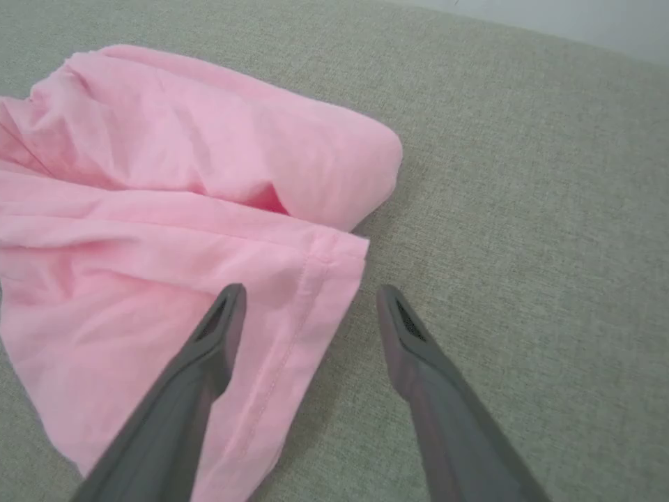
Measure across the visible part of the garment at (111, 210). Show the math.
Physical size ≈ 20.3 cm
Edge pixels: (41, 421), (165, 52)
Size in the image = sqrt((165 - 41)^2 + (421 - 52)^2) = 389 px
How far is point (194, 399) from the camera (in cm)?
7.2
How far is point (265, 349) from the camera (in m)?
0.14
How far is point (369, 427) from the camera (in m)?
0.15
